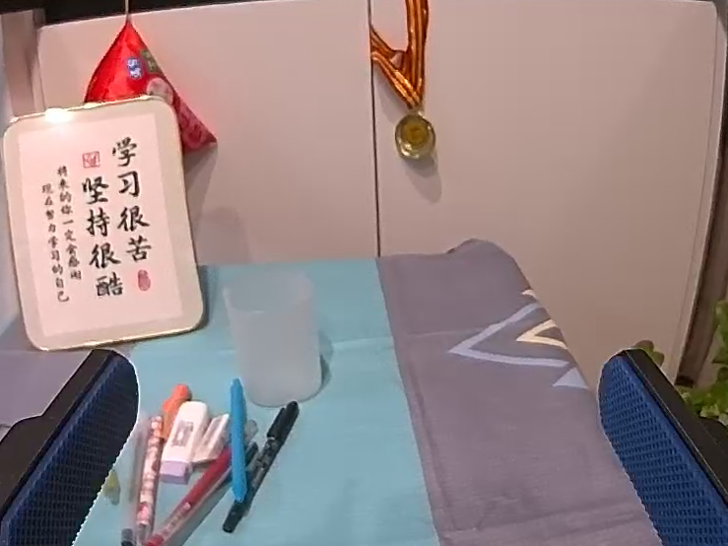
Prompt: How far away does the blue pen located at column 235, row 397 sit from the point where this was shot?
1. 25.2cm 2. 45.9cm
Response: 2. 45.9cm

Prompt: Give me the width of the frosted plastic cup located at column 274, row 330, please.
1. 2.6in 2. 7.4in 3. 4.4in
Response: 1. 2.6in

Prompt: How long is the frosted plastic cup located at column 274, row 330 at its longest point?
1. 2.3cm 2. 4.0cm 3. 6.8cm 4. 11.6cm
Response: 4. 11.6cm

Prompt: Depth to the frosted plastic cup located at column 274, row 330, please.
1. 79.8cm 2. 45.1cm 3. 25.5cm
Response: 2. 45.1cm

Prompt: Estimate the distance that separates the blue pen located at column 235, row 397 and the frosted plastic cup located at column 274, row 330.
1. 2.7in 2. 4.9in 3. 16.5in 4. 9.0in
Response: 1. 2.7in

